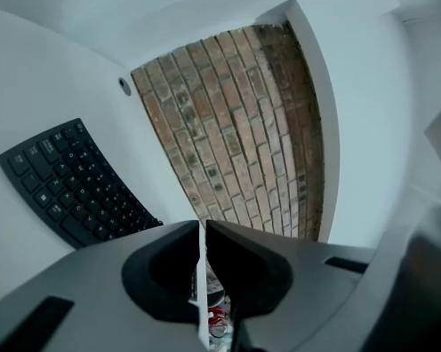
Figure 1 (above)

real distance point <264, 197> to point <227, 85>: 50.1 cm.
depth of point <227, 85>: 38.6 cm.
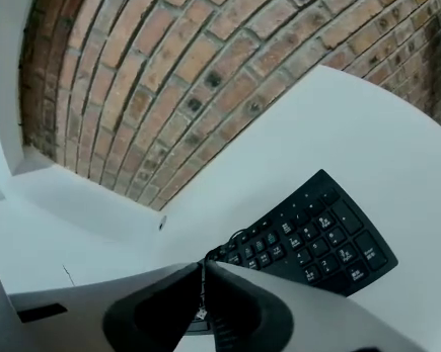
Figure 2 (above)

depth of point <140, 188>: 51.3 cm.
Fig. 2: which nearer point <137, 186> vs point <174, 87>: Point <174, 87>.
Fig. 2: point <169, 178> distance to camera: 48.7 cm.
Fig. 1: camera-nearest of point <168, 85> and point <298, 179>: Point <168, 85>.
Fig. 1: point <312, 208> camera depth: 76.2 cm.
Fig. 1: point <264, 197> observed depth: 62.8 cm.
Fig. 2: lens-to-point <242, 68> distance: 28.4 cm.
